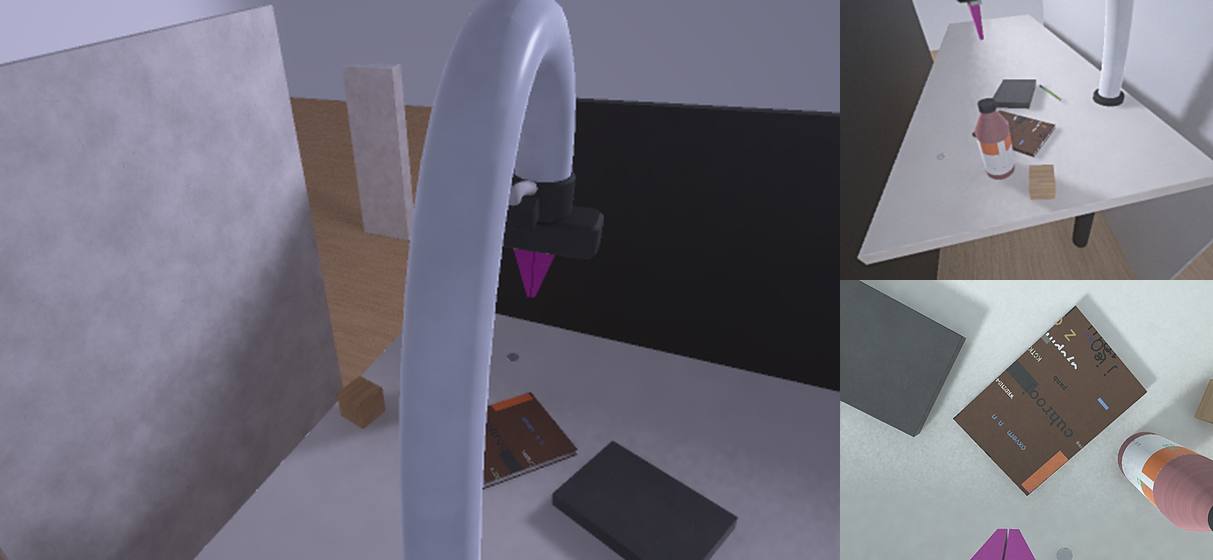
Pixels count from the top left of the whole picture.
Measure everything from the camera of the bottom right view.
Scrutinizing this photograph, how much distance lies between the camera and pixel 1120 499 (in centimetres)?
37.1

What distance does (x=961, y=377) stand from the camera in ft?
1.13

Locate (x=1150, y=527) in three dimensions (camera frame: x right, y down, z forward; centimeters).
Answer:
(15.2, 13.2, 37.8)

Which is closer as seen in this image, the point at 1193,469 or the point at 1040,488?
the point at 1193,469

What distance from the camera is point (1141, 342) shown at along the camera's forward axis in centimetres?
34.3

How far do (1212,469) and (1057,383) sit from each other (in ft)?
0.55

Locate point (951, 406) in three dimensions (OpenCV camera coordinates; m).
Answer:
(-0.085, -0.015, 0.349)

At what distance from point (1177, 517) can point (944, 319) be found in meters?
0.29

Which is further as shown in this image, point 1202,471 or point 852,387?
point 852,387

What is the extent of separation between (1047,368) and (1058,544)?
21.3cm

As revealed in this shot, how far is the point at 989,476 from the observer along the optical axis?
363 mm

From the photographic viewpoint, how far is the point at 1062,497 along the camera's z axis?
0.37m

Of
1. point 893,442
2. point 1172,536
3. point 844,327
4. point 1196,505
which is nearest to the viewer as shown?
point 1196,505

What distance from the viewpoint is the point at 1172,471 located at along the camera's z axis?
9.87 inches

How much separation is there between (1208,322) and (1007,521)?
0.32m

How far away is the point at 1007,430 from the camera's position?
345 mm

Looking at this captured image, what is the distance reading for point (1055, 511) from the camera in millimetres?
372

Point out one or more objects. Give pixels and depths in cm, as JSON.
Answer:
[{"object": "book", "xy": [1050, 402], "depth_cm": 34.1}, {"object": "box", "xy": [892, 357], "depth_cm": 31.8}, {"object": "bottle", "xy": [1170, 479], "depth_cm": 24.7}, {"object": "coin", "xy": [1064, 554], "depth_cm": 37.9}]
